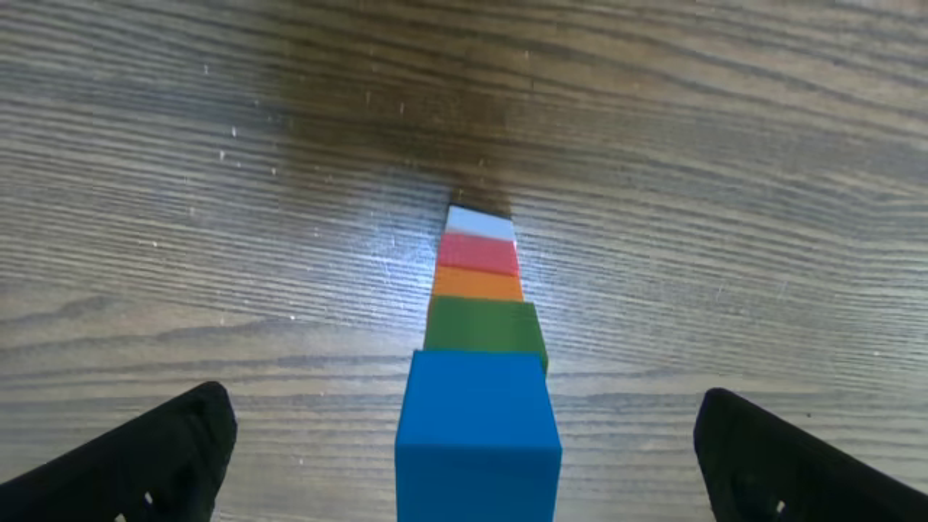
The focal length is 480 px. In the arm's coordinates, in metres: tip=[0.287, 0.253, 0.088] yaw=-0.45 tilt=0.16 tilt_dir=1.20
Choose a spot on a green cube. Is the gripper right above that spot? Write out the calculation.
Green cube: at (486, 324)
Where the gripper would land: (463, 411)
Gap right in the picture ≈ 0.005 m
Gap up in the picture ≈ 0.012 m
Picture right, in the arm's axes = (cos(yaw), sin(yaw)) = (cos(-0.45), sin(-0.45)) = (0.900, -0.435)
Picture up, in the arm's axes = (-sin(yaw), cos(yaw)) = (0.435, 0.900)
Move = gap right × picture right + gap up × picture up = 0.005 × (0.900, -0.435) + 0.012 × (0.435, 0.900) = (0.010, 0.009) m
Target = tip + move = (0.287, 0.253) + (0.010, 0.009) = (0.297, 0.262) m
Length of the move = √(0.010² + 0.009²) = 0.013 m
Lined up (within 0.02 m)? 0.013 < 0.02, so yes
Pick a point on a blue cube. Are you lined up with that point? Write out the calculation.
Blue cube: at (477, 442)
Where the gripper would land: (463, 411)
Gap right in the picture ≈ 0.003 m
Gap up in the picture ≈ 0.008 m (measured parallel to the ground, though from here the point appears below the landing spot)
Picture right, in the arm's axes = (cos(yaw), sin(yaw)) = (cos(-0.45), sin(-0.45)) = (0.900, -0.435)
Picture up, in the arm's axes = (-sin(yaw), cos(yaw)) = (0.435, 0.900)
Move = gap right × picture right + gap up × picture up = 0.003 × (0.900, -0.435) + 0.008 × (0.435, 0.900) = (0.006, 0.006) m
Target = tip + move = (0.287, 0.253) + (0.006, 0.006) = (0.293, 0.259) m
Length of the move = √(0.006² + 0.006²) = 0.008 m
Lined up (within 0.02 m)? 0.008 < 0.02, so yes
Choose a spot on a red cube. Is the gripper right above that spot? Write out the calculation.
Red cube: at (477, 254)
Where the gripper would land: (463, 411)
Gap right in the picture ≈ 0.003 m
Gap up in the picture ≈ 0.015 m
Picture right, in the arm's axes = (cos(yaw), sin(yaw)) = (cos(-0.45), sin(-0.45)) = (0.900, -0.435)
Picture up, in the arm's axes = (-sin(yaw), cos(yaw)) = (0.435, 0.900)
Move = gap right × picture right + gap up × picture up = 0.003 × (0.900, -0.435) + 0.015 × (0.435, 0.900) = (0.009, 0.012) m
Target = tip + move = (0.287, 0.253) + (0.009, 0.012) = (0.296, 0.265) m
Length of the move = √(0.009² + 0.012²) = 0.015 m
Lined up (within 0.02 m)? 0.015 < 0.02, so yes
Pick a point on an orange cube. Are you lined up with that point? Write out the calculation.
Orange cube: at (477, 284)
Where the gripper would land: (463, 411)
Gap right in the picture ≈ 0.003 m
Gap up in the picture ≈ 0.014 m
Picture right, in the arm's axes = (cos(yaw), sin(yaw)) = (cos(-0.45), sin(-0.45)) = (0.900, -0.435)
Picture up, in the arm's axes = (-sin(yaw), cos(yaw)) = (0.435, 0.900)
Move = gap right × picture right + gap up × picture up = 0.003 × (0.900, -0.435) + 0.014 × (0.435, 0.900) = (0.009, 0.011) m
Target = tip + move = (0.287, 0.253) + (0.009, 0.011) = (0.296, 0.264) m
Length of the move = √(0.009² + 0.011²) = 0.014 m
Lined up (within 0.02 m)? 0.014 < 0.02, so yes
